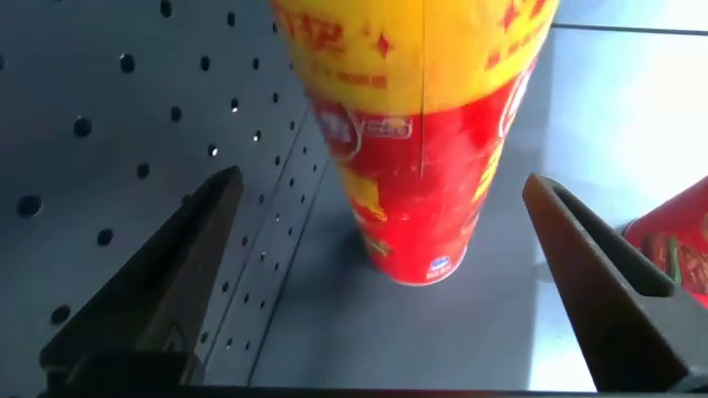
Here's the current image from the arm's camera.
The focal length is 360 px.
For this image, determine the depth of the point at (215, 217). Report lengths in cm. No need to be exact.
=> The depth is 10 centimetres.
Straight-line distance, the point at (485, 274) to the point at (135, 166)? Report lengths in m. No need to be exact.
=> About 0.20 metres apart.
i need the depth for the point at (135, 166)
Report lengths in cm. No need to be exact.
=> Looks like 12 centimetres.
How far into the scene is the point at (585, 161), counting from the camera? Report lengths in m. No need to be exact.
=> It's about 0.26 metres away.
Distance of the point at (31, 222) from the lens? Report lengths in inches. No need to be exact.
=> It's roughly 4 inches from the lens.
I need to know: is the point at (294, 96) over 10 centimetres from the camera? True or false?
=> True.
